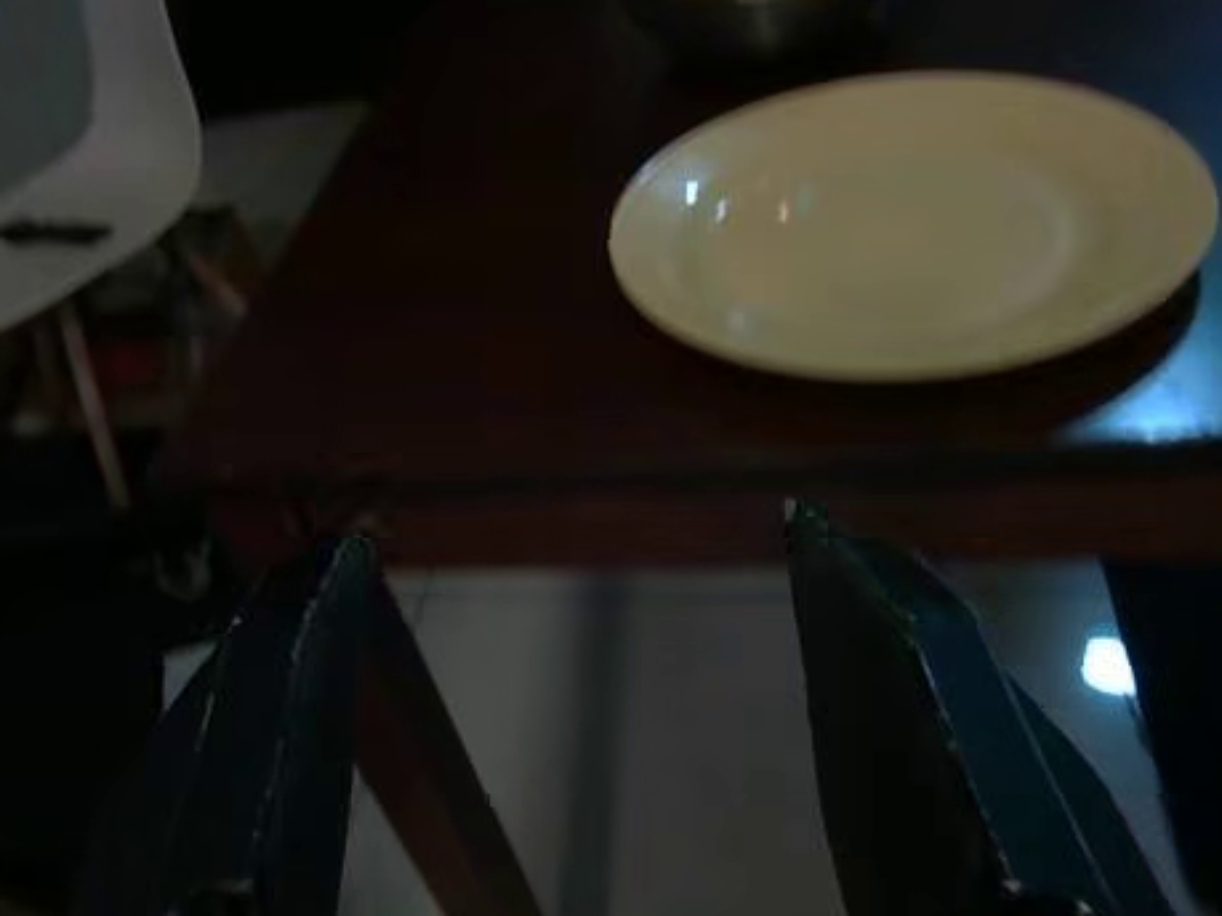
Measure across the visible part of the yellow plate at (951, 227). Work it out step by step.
Real span: about 19.8 cm
Edges: (611, 227), (1215, 227)
Span in the image = 1215 - 611 = 604 px
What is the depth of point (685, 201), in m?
0.439
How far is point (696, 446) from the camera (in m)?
0.342
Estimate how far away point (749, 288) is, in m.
0.388
